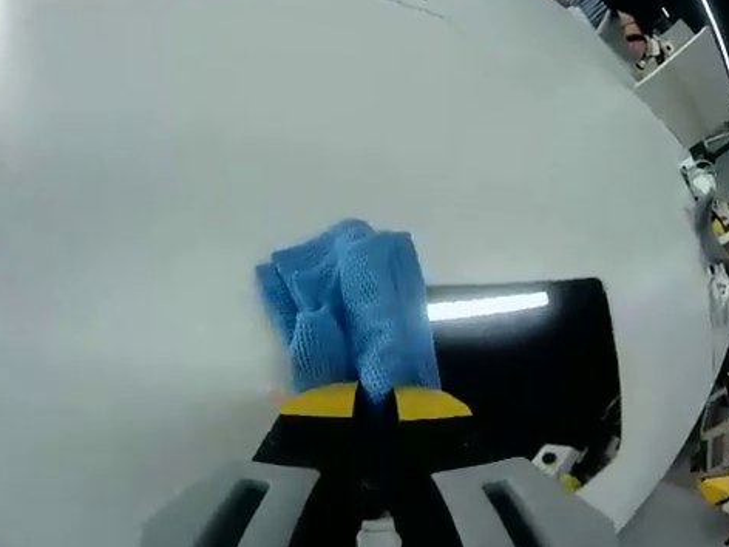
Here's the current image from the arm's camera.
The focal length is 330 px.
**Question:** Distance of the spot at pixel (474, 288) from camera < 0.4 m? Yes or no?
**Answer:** yes

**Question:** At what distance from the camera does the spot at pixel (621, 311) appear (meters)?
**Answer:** 0.236 m

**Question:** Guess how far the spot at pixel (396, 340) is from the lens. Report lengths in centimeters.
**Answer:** 12.1 cm

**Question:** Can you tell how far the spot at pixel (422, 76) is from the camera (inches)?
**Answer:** 8.9 in

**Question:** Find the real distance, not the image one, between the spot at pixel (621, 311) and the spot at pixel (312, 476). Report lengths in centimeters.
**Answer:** 30.4 cm

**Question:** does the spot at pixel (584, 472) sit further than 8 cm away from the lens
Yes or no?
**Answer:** yes

